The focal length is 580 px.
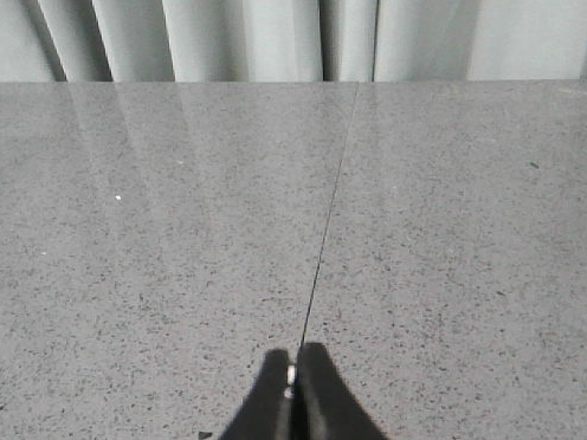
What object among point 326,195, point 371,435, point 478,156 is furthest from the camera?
point 478,156

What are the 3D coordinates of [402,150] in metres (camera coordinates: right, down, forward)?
(0.101, -0.064, 0.542)

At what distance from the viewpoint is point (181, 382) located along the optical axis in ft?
1.106

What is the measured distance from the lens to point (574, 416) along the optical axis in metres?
0.300

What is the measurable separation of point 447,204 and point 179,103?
0.345m

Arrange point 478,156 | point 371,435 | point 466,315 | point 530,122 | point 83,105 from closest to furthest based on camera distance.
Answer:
point 371,435 < point 466,315 < point 478,156 < point 530,122 < point 83,105

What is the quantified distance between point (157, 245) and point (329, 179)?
6.28 inches

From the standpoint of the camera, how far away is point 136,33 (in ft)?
2.377

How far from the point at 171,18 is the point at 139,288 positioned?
40.6 centimetres

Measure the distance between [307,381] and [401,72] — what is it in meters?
0.623

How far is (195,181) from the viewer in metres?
0.524

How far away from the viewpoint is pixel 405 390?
1.054 ft

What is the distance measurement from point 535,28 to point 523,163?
20.6 cm

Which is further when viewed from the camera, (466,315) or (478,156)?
(478,156)

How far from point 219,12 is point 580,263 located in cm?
50.0

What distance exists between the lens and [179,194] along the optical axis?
0.509 meters

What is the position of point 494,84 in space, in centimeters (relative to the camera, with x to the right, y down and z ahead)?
(21.9, -14.7, 64.3)

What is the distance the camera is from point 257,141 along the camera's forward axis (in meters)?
0.579

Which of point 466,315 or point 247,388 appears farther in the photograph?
point 466,315

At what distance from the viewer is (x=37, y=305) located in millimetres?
402

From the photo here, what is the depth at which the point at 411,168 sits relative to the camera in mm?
515

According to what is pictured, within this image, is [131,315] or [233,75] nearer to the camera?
[131,315]

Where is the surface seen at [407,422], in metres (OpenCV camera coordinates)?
(0.060, 0.106, 0.304)
